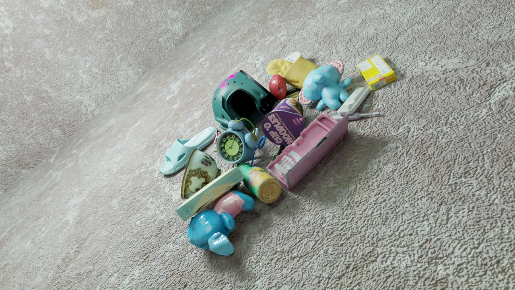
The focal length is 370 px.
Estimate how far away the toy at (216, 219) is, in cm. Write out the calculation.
Edges: (238, 191), (211, 251)
True span ≈ 16.9 cm
Apparent span = √((238 - 211)² + (251 - 191)²) = 66 px
Distance = focal length × true span / apparent span = 370 × 16.9 / 66 = 94.7 cm
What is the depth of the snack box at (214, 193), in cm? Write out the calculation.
Edges: (179, 215), (240, 171)
True span ≈ 20.8 cm
Apparent span = √((240 - 179)² + (215 - 171)²) = 75 px
Distance = focal length × true span / apparent span = 370 × 20.8 / 75 = 102.6 cm
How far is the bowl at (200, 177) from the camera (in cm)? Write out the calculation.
Edges: (181, 197), (220, 169)
True span ≈ 14.8 cm
Apparent span = √((220 - 181)² + (197 - 169)²) = 48 px
Distance = focal length × true span / apparent span = 370 × 14.8 / 48 = 114.1 cm
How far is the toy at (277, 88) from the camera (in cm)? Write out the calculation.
Edges: (278, 74), (278, 100)
True span ≈ 9.3 cm
Apparent span = 100 - 74 = 26 px
Distance = focal length × true span / apparent span = 370 × 9.3 / 26 = 132.3 cm
